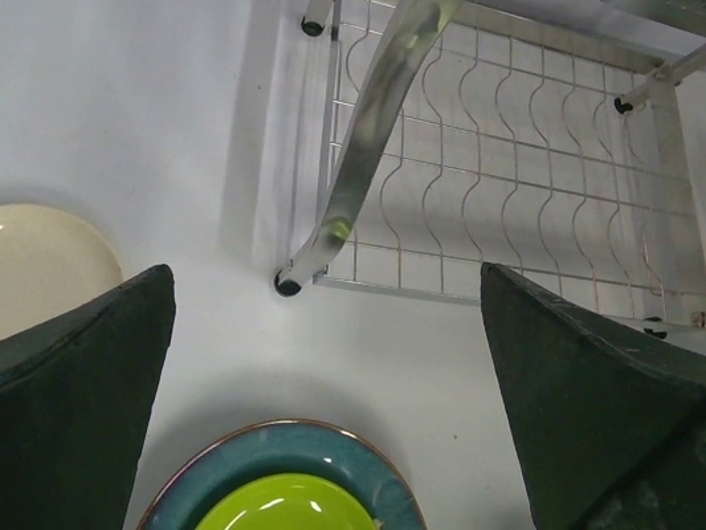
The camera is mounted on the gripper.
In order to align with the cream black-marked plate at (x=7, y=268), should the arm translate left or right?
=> left
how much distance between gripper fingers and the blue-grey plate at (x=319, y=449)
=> 279 mm
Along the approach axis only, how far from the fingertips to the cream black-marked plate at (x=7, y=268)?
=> 130 mm
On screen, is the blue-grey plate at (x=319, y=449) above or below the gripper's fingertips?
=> below
